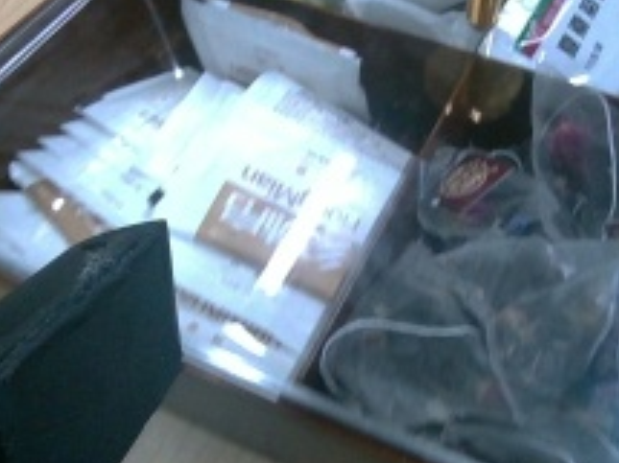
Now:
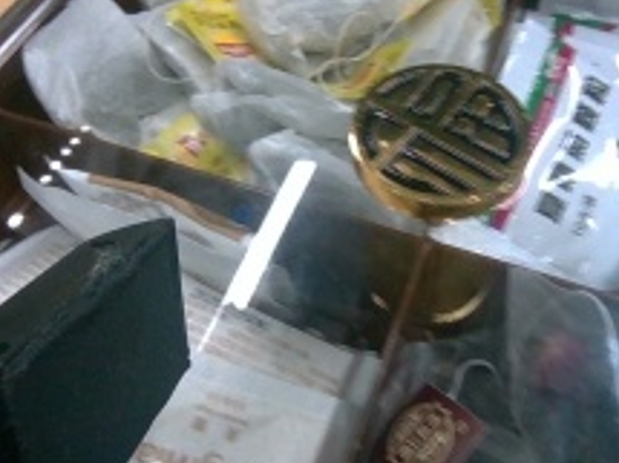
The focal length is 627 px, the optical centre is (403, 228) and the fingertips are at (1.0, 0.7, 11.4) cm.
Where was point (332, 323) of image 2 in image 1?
[396, 130]
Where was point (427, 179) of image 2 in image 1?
out of view
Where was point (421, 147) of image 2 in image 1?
out of view
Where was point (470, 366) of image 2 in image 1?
[499, 154]
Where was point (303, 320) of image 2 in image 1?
[376, 124]
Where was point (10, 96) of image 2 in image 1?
out of view
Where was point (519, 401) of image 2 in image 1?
[538, 158]
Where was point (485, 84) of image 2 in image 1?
out of view
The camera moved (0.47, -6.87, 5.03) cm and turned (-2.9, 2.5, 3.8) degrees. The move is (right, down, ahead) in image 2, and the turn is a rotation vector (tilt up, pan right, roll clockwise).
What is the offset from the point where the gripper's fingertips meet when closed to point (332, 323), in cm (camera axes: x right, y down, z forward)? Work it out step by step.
Match in image 1: (396, 130)
Lens distortion: small
Without the rotation = (396, 130) rotated by (2.9, -2.5, -3.8) degrees = (361, 99)
Disparity in y = 99 − 323 = -224 px
Pixels from centre = 99 − 228 = -129 px
Depth = (focal length × move down − pixels from centre × move ahead) ÷ disparity = (627 × (-6.87) − (-129) × 5.03) ÷ (-224) = (-4307.49 − (-648.87)) ÷ (-224) = -3658.62 ÷ (-224) = 16.3 cm
Right of the camera = (x − centre x) × depth ÷ focal length = (332 − 403) × 16.3 ÷ 627 = -1.8 cm
Down from the camera = (y − centre y) × depth ÷ focal length = (323 − 228) × 16.3 ÷ 627 = 2.5 cm
Offset = (right, down, depth) − fingertips = (-1.8, 2.5, 16.3) − (1.0, 0.7, 11.4) = (-2.8, 1.8, 4.9) cm
Would the fingertips close on that exact spot? no
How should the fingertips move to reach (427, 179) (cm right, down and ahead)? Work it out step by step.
Match in image 1: out of view, so can't triangulate
Estimated depth ≈ 10.7 cm
Right of the camera = (x − centre x) × depth ÷ focal length = (427 − 403) × 10.7 ÷ 627 = 0.4 cm
Down from the camera = (y − centre y) × depth ÷ focal length = (179 − 228) × 10.7 ÷ 627 = -0.8 cm
Offset = (right, down, depth) − fingertips = (0.4, -0.8, 10.7) − (1.0, 0.7, 11.4) = (-0.6, -1.5, -0.7) cm
Would the fingertips close on that exact spot? maybe
